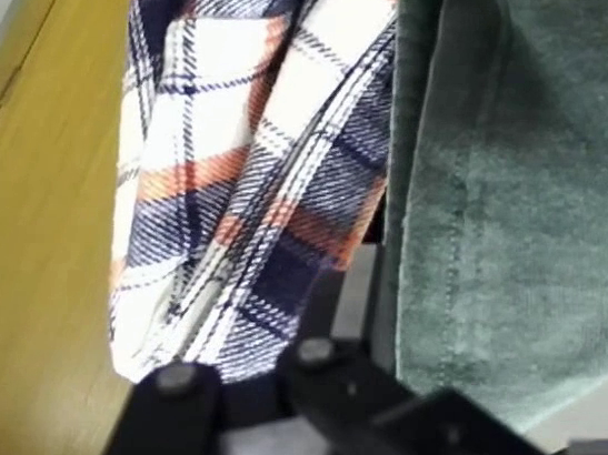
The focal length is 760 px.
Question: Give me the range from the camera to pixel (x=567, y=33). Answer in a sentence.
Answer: The z-distance from the camera to pixel (x=567, y=33) is 0.16 metres.

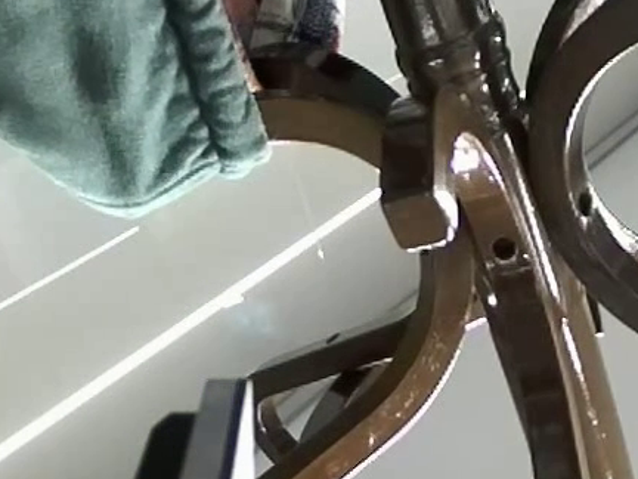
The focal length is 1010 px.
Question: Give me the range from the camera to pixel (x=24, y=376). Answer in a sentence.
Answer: The z-distance from the camera to pixel (x=24, y=376) is 2.58 metres.

